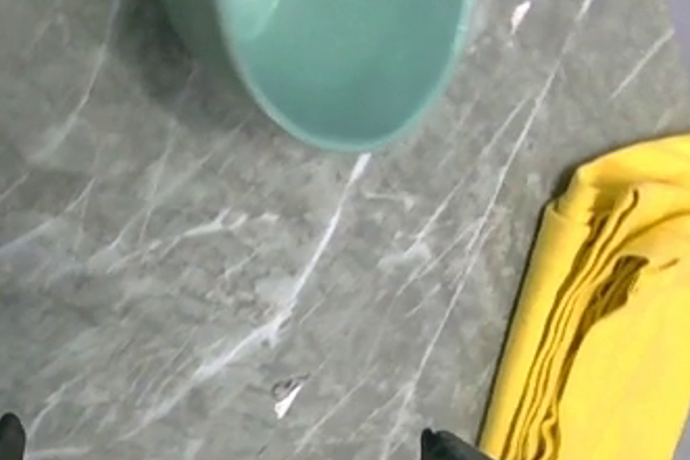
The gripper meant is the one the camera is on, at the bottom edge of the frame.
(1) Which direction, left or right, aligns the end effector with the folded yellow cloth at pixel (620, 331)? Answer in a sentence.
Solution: The side of the gripper that the folded yellow cloth at pixel (620, 331) is on is the right.
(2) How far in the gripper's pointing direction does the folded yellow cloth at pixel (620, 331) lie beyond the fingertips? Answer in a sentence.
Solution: To be level with the folded yellow cloth at pixel (620, 331), the gripper must still advance 22.8 cm.
